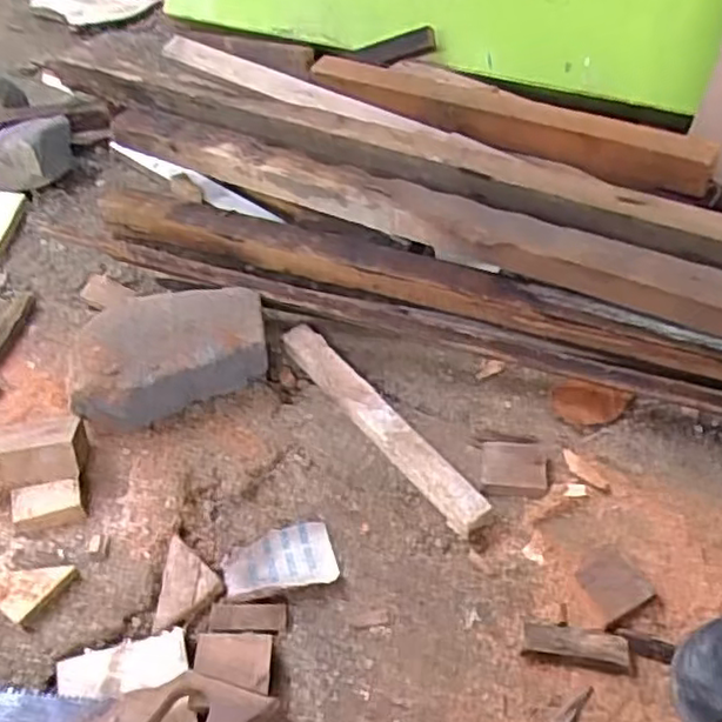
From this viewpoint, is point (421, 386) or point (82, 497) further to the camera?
point (421, 386)

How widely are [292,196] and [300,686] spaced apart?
0.558 meters

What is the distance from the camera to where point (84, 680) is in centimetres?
60.7

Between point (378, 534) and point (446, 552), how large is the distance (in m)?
0.064

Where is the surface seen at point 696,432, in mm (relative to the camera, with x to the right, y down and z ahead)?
(344, 73, 779)

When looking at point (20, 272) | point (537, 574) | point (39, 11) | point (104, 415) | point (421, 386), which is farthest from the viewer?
point (39, 11)

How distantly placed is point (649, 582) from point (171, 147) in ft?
2.421

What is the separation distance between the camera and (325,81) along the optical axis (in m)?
1.052

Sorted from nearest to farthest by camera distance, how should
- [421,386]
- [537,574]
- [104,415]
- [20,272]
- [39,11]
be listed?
[537,574], [104,415], [421,386], [20,272], [39,11]

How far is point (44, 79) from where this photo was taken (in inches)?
50.15

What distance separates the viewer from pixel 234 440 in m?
0.767

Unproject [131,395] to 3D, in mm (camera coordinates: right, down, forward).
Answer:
(-222, 33, 734)

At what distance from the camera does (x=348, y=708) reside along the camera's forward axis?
23.50 inches

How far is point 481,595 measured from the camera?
2.148ft

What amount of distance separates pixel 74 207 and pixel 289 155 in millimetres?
331

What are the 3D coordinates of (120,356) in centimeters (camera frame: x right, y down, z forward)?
(-23.5, -0.4, 74.4)

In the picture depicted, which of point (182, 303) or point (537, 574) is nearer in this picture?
point (537, 574)

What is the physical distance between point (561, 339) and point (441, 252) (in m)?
0.171

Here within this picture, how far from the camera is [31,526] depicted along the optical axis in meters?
0.689

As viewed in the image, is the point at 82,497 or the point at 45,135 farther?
the point at 45,135

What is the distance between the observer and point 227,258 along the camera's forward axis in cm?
94.6

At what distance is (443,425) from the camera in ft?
2.559

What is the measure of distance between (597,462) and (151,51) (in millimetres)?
1066
